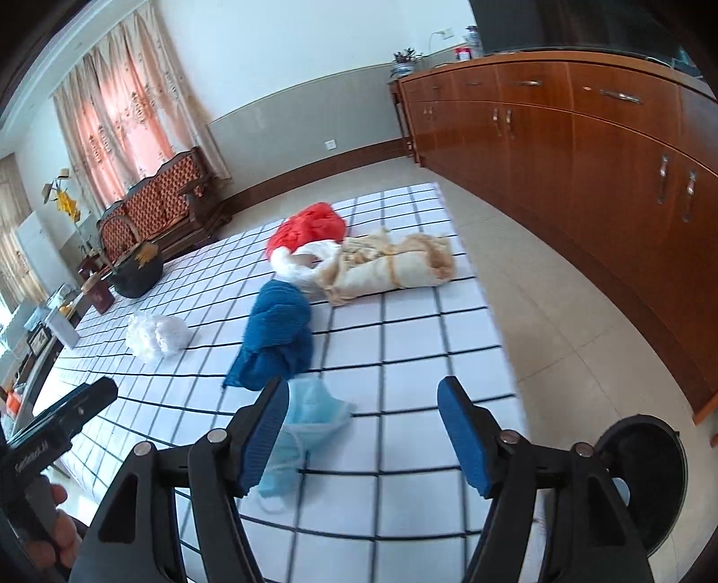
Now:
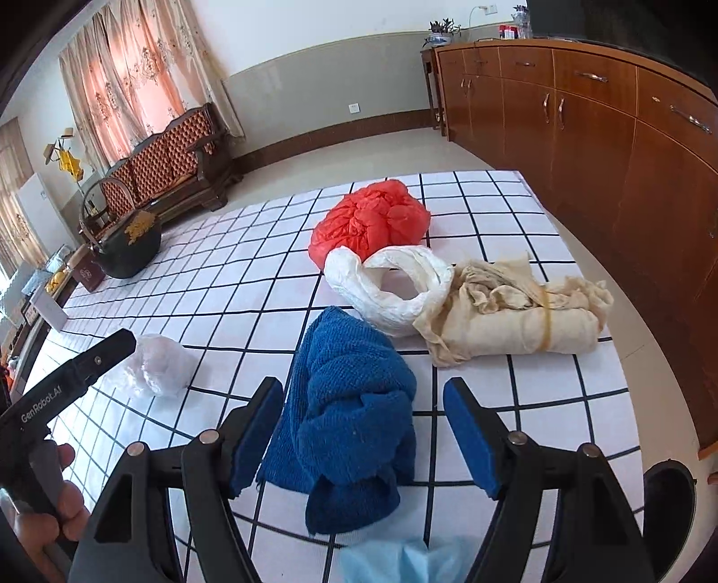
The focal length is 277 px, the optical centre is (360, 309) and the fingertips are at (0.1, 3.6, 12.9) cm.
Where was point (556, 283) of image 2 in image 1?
[401, 240]
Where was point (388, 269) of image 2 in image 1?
[308, 255]
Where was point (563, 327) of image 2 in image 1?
[401, 264]
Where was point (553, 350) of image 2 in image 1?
[406, 283]
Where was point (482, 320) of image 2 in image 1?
[352, 270]
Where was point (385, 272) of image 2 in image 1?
[309, 258]
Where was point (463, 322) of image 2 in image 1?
[342, 274]
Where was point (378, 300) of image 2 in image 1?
[296, 270]
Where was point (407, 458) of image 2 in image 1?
[304, 352]
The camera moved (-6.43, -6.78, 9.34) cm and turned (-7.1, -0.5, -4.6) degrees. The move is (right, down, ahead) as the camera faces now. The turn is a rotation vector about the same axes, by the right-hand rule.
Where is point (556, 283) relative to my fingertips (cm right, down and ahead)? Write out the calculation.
In image 1: (401, 240)
Lens distortion: too large to triangulate
Depth ≈ 12.2 cm
Right of the camera ≈ 10.6 cm
Down from the camera ≈ -1.4 cm
Offset = (right, down, depth) − fingertips = (10.6, -1.4, 12.2) − (0.1, 3.6, 12.9) = (10.5, -5.0, -0.7) cm
Between the fingers? no
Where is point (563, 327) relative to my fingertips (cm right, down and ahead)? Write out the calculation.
In image 1: (401, 264)
Lens distortion: too large to triangulate
Depth ≈ 11.1 cm
Right of the camera ≈ 10.2 cm
Down from the camera ≈ 0.9 cm
Offset = (right, down, depth) − fingertips = (10.2, 0.9, 11.1) − (0.1, 3.6, 12.9) = (10.1, -2.7, -1.8) cm
Between the fingers? no
